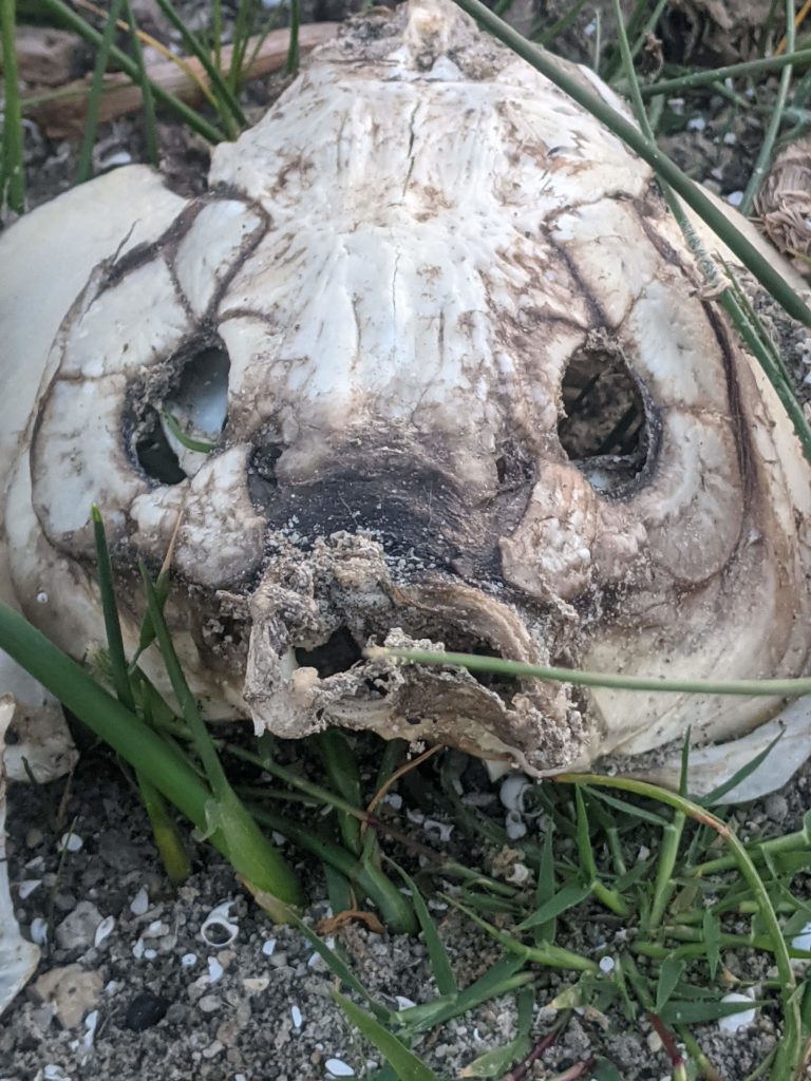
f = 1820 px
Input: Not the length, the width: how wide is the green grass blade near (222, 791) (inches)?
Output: 0.2in.
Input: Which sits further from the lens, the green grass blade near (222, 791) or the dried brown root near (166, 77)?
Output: The dried brown root.
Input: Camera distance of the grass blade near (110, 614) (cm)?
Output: 28.8cm.
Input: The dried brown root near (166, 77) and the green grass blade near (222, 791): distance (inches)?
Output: 9.1in.
